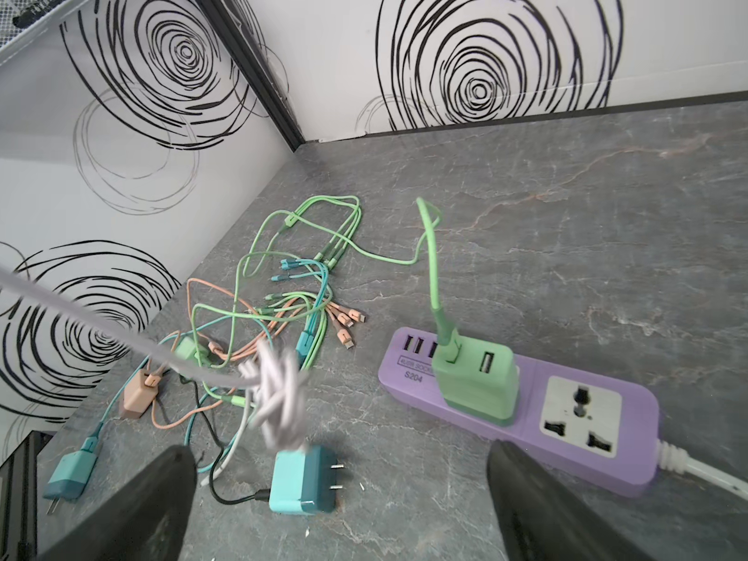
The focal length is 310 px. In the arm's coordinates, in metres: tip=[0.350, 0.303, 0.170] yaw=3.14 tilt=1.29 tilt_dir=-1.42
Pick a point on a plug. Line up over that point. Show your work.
Plug: at (305, 476)
Going straight down, the gripper lands at: (462, 534)
Offset right in the picture ≈ -0.101 m
Offset up in the picture ≈ 0.037 m
Picture right, in the arm's axes = (cos(yaw), sin(yaw)) = (cos(3.14), sin(3.14)) = (-1.000, 0.002)
Picture up, in the arm's axes = (-sin(yaw), cos(yaw)) = (-0.002, -1.000)
Move = offset right · picture right + offset up · picture up = -0.101 · (-1.000, 0.002) + 0.037 · (-0.002, -1.000) = (0.101, -0.037) m
Target = tip + move = (0.350, 0.303) + (0.101, -0.037) = (0.451, 0.266) m
Distance to move = √(0.101² + (-0.037)²) = 0.108 m
Lined up before moving (within 0.02 m)? 0.108 ≥ 0.02, so no
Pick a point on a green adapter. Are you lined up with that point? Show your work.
Green adapter: at (473, 365)
Going straight down, the gripper lands at: (462, 534)
Offset right in the picture ≈ 0.041 m
Offset up in the picture ≈ 0.057 m
Picture right, in the arm's axes = (cos(yaw), sin(yaw)) = (cos(3.14), sin(3.14)) = (-1.000, 0.002)
Picture up, in the arm's axes = (-sin(yaw), cos(yaw)) = (-0.002, -1.000)
Move = offset right · picture right + offset up · picture up = 0.041 · (-1.000, 0.002) + 0.057 · (-0.002, -1.000) = (-0.041, -0.057) m
Target = tip + move = (0.350, 0.303) + (-0.041, -0.057) = (0.309, 0.246) m
Distance to move = √((-0.041)² + (-0.057)²) = 0.070 m
Lined up (within 0.02 m)? 0.070 ≥ 0.02, so no
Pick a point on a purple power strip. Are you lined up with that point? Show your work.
Purple power strip: at (626, 472)
Going straight down, the gripper lands at: (462, 534)
Offset right in the picture ≈ 0.090 m
Offset up in the picture ≈ 0.012 m
Picture right, in the arm's axes = (cos(yaw), sin(yaw)) = (cos(3.14), sin(3.14)) = (-1.000, 0.002)
Picture up, in the arm's axes = (-sin(yaw), cos(yaw)) = (-0.002, -1.000)
Move = offset right · picture right + offset up · picture up = 0.090 · (-1.000, 0.002) + 0.012 · (-0.002, -1.000) = (-0.090, -0.012) m
Target = tip + move = (0.350, 0.303) + (-0.090, -0.012) = (0.260, 0.291) m
Distance to move = √((-0.090)² + (-0.012)²) = 0.091 m
Lined up (within 0.02 m)? 0.091 ≥ 0.02, so no
